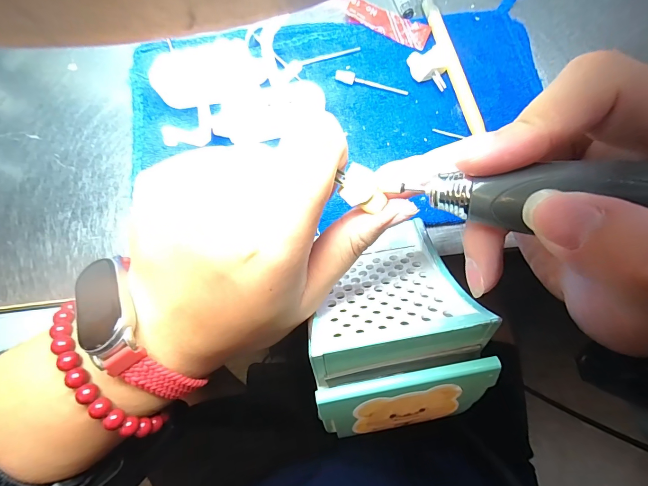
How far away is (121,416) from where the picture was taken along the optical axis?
144mm

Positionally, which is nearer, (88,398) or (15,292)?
(88,398)

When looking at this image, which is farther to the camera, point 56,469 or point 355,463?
point 355,463

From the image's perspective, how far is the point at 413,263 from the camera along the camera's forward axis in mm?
183

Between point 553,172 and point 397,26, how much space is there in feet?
0.60

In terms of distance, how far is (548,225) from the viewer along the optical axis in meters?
0.09

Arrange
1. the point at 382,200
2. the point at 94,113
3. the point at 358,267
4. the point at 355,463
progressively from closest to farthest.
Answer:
the point at 382,200 → the point at 358,267 → the point at 94,113 → the point at 355,463

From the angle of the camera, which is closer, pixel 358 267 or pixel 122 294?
pixel 122 294

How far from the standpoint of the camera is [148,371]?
13.9 centimetres

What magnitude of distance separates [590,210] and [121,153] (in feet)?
0.79

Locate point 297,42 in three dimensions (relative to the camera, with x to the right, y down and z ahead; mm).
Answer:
(-18, -138, 226)

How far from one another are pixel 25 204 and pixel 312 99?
0.620 ft

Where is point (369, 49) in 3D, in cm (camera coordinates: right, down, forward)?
(3.2, -13.3, 22.5)

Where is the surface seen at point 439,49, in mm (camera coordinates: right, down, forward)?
(77, -128, 216)

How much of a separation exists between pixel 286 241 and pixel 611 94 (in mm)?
100

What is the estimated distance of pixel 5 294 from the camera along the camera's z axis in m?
0.20

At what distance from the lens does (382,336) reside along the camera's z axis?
141 millimetres

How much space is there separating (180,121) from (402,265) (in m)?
0.17

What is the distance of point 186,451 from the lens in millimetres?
392

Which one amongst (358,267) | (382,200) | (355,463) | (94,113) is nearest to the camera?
(382,200)

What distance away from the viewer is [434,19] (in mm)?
222

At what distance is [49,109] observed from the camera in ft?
0.72

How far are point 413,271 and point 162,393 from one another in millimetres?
131
